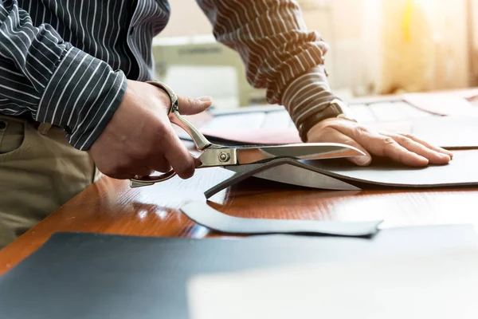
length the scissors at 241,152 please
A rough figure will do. 10 inches
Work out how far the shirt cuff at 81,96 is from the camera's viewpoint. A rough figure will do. 32 inches
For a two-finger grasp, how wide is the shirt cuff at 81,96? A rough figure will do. 4 inches
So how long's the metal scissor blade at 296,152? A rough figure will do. 5 inches
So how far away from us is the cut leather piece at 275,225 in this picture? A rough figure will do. 29 inches
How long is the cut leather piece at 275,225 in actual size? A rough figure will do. 7 inches
